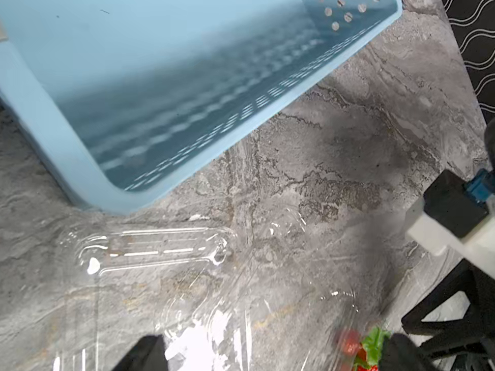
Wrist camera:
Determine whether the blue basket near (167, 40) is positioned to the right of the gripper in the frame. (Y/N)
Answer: N
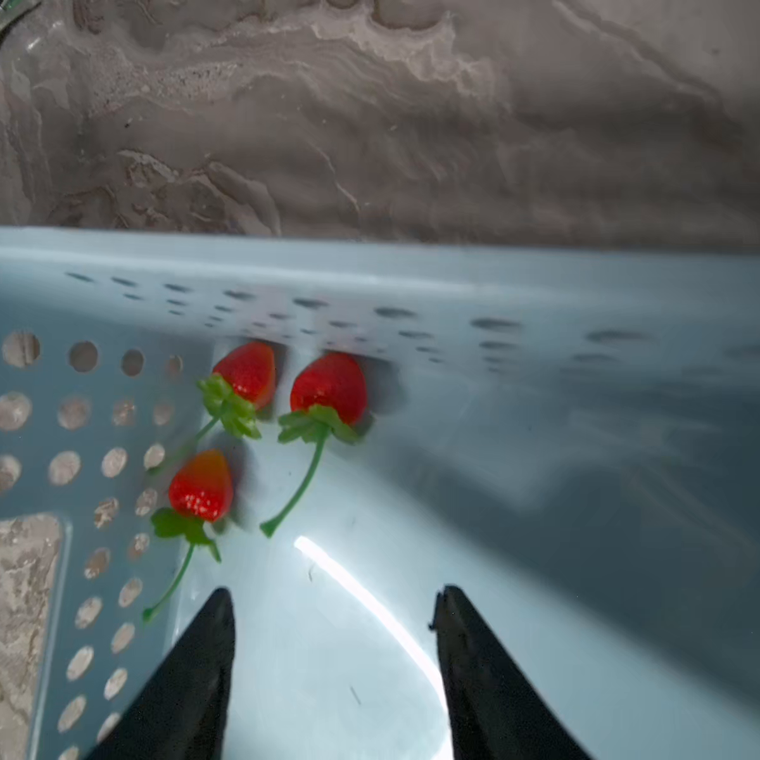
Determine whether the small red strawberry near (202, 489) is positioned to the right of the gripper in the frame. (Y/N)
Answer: N
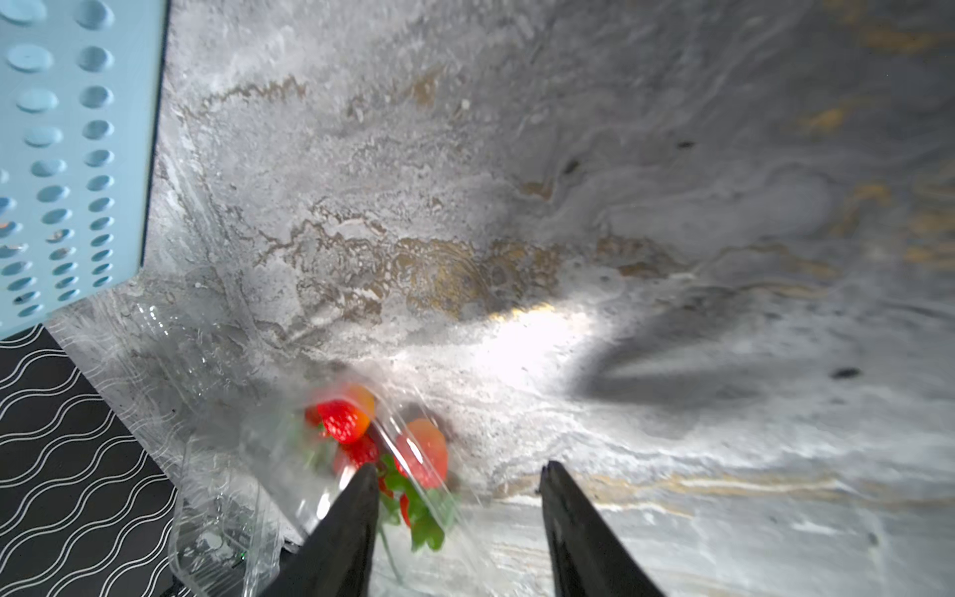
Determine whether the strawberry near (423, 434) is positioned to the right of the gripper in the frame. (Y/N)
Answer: N
